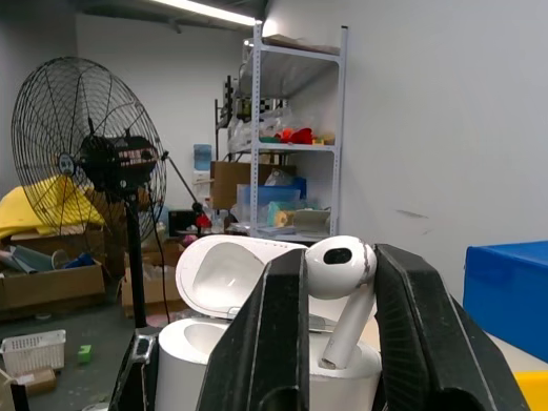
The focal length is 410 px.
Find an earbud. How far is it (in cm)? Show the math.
Pixel: (340, 262)
Edge pixels: (341, 237), (341, 368)
Size in the image = 368 − 237 = 131 px
True size ≈ 3.1 cm
Depth = focal length × true size ÷ size in the image = 410 × 3.1 ÷ 131 = 9.7 cm
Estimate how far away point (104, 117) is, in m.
1.004
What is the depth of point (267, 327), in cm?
6.6
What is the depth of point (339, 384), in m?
0.098
